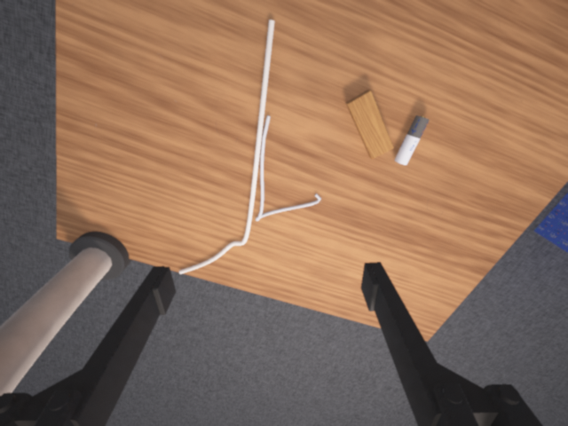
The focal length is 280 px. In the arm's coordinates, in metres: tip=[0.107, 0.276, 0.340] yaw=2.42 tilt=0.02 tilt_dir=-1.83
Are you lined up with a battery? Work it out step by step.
Battery: pixel (411, 139)
Where the gripper would land: (279, 139)
Offset right in the picture ≈ 0.179 m
Offset up in the picture ≈ 0.000 m
Picture right, in the arm's axes = (cos(yaw), sin(yaw)) = (cos(2.42), sin(2.42)) = (-0.751, 0.661)
Picture up, in the arm's axes = (-sin(yaw), cos(yaw)) = (-0.661, -0.751)
Move = offset right * picture right + offset up * picture up = 0.179 * (-0.751, 0.661) + 0.000 * (-0.661, -0.751) = (-0.134, 0.118) m
Target = tip + move = (0.107, 0.276) + (-0.134, 0.118) = (-0.027, 0.394) m
Distance to move = sqrt((-0.134)^2 + 0.118^2) = 0.179 m
Lined up (within 0.02 m)? 0.179 >= 0.02, so no
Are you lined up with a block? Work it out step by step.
Block: pixel (369, 124)
Where the gripper would land: (279, 139)
Offset right in the picture ≈ 0.120 m
Offset up in the picture ≈ 0.021 m
Picture right, in the arm's axes = (cos(yaw), sin(yaw)) = (cos(2.42), sin(2.42)) = (-0.751, 0.661)
Picture up, in the arm's axes = (-sin(yaw), cos(yaw)) = (-0.661, -0.751)
Move = offset right * picture right + offset up * picture up = 0.120 * (-0.751, 0.661) + 0.021 * (-0.661, -0.751) = (-0.104, 0.064) m
Target = tip + move = (0.107, 0.276) + (-0.104, 0.064) = (0.003, 0.340) m
Distance to move = sqrt((-0.104)^2 + 0.064^2) = 0.122 m
Lined up (within 0.02 m)? 0.122 >= 0.02, so no
